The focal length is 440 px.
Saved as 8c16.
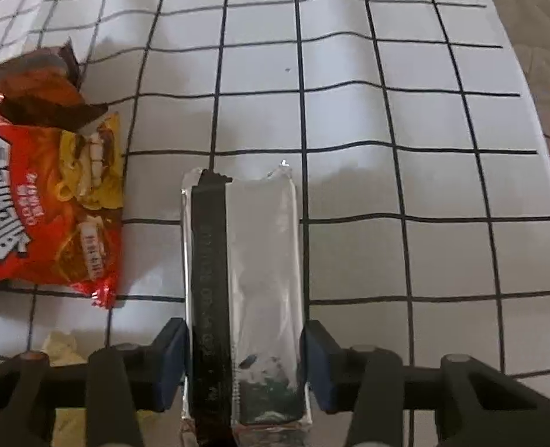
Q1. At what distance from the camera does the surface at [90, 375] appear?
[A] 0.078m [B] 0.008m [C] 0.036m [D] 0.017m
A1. A

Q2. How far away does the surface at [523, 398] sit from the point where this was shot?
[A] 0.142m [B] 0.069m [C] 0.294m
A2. B

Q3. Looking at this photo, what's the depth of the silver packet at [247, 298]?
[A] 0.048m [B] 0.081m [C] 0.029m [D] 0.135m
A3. D

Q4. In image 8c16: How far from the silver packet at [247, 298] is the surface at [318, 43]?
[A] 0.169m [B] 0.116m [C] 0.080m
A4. A

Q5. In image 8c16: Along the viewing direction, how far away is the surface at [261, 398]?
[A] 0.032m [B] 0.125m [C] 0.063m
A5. B

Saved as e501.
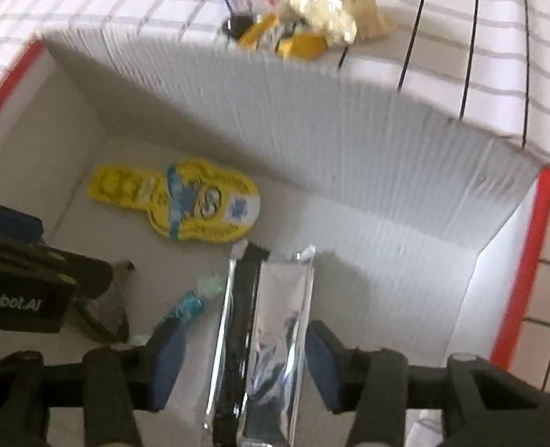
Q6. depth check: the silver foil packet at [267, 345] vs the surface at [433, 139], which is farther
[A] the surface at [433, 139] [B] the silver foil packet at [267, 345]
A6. B

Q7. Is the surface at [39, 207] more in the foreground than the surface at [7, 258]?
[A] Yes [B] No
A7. B

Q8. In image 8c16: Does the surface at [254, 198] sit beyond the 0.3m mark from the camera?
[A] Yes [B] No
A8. B

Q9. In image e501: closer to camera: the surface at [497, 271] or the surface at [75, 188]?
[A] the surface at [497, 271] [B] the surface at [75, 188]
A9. A

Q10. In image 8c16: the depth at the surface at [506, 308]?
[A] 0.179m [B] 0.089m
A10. A

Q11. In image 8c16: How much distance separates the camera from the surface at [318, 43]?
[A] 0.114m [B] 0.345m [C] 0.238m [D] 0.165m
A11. C

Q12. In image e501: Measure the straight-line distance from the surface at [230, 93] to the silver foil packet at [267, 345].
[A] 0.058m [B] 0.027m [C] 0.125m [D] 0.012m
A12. C

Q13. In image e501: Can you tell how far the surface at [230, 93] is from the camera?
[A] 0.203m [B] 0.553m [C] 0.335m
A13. A

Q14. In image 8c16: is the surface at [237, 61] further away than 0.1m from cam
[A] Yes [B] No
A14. A

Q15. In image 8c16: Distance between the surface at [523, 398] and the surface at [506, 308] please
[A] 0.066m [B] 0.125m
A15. B

